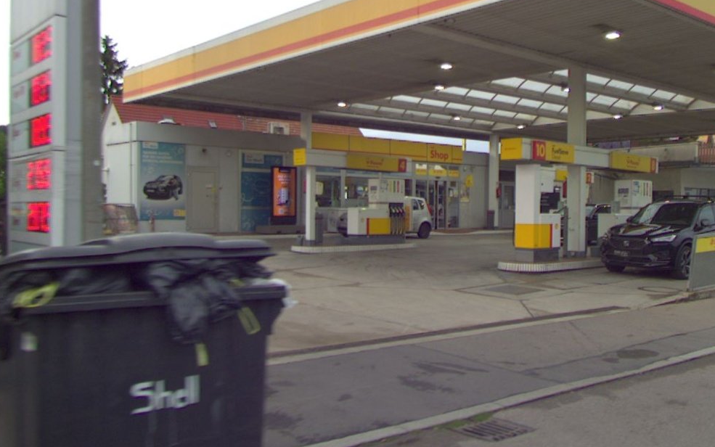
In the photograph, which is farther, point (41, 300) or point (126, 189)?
point (126, 189)

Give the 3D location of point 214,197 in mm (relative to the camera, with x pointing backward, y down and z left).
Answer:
(-25029, -850, 4935)

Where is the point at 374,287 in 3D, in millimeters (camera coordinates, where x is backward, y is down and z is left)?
(-13300, 1141, -314)

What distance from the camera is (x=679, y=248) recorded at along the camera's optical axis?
1509cm

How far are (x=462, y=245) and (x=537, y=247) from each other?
649cm

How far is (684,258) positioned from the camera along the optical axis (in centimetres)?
1515

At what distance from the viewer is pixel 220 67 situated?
759 inches

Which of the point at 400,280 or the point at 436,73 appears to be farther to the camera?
the point at 436,73

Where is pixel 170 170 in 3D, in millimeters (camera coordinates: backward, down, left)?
(-23982, -1674, 6213)

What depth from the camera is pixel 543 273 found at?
15567mm

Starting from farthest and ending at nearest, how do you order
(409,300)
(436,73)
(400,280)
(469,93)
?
(469,93) → (436,73) → (400,280) → (409,300)

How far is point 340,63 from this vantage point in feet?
61.5

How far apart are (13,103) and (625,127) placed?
2953 cm

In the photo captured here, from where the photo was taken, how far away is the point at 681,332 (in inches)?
375

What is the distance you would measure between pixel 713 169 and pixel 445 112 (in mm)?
16880

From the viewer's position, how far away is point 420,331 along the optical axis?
915 cm

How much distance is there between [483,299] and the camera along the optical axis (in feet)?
40.2

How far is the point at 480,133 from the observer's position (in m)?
36.0

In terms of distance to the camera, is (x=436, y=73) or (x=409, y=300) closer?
(x=409, y=300)

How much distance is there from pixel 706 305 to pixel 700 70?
9.50m

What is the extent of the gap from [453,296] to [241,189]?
14.7m

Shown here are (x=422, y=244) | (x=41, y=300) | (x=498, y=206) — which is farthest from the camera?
(x=498, y=206)

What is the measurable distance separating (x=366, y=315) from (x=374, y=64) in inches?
395
